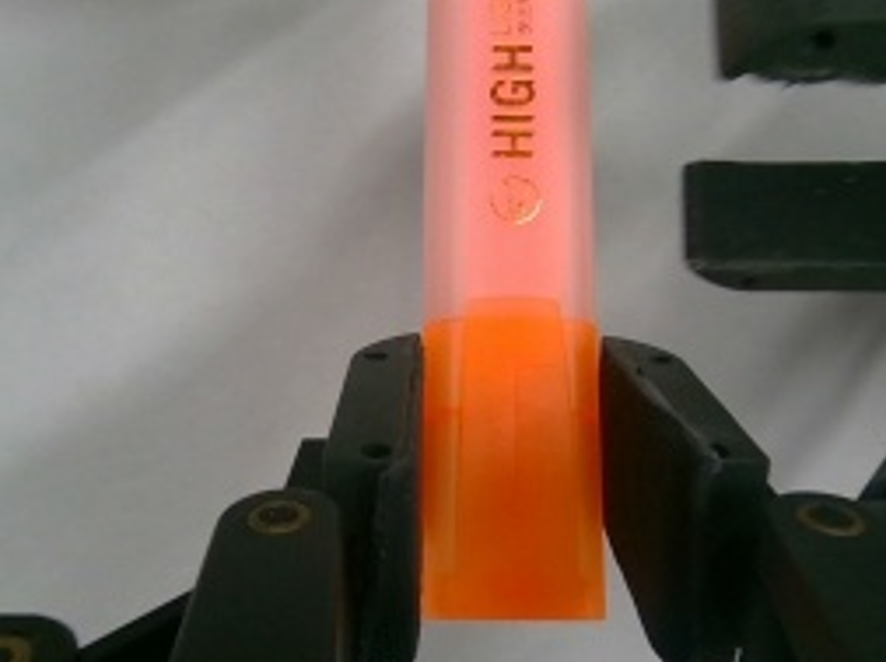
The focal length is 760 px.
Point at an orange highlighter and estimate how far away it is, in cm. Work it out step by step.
Pixel: (513, 509)
Opposite edges: (423, 300), (591, 295)
Size in the image = sqrt((591 - 423)^2 + (300 - 295)^2) = 168 px
Physical size ≈ 2.1 cm
Depth = focal length * physical size / size in the image = 760 * 2.1 / 168 = 9.5 cm
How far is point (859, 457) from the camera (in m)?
0.21
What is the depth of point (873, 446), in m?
0.21
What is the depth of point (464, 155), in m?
0.10
